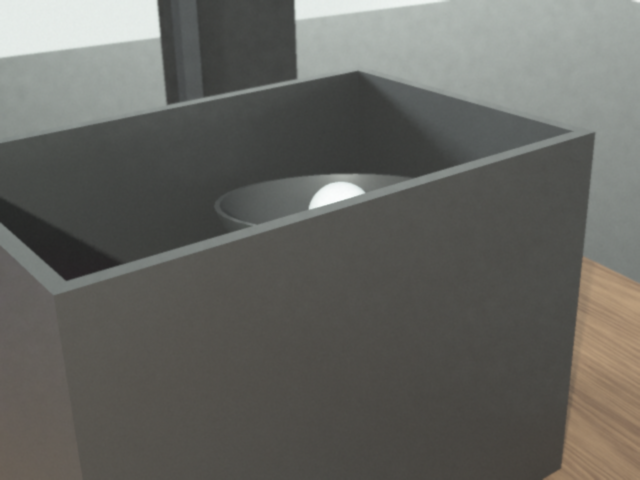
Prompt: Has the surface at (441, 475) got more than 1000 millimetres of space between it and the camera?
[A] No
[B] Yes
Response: [A]

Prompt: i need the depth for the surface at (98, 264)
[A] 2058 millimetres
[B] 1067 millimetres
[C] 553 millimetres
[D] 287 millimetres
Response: [C]

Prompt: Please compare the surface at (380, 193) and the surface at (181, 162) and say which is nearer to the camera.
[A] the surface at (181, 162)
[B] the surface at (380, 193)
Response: [B]

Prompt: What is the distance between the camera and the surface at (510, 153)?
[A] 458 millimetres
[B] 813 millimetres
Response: [A]

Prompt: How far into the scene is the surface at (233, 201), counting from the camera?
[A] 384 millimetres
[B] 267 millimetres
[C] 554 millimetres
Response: [C]

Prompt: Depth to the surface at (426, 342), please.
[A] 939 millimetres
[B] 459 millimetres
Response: [B]

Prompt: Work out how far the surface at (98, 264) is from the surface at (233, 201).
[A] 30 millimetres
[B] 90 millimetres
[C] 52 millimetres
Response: [B]

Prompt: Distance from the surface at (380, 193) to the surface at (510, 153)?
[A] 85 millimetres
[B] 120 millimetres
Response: [A]

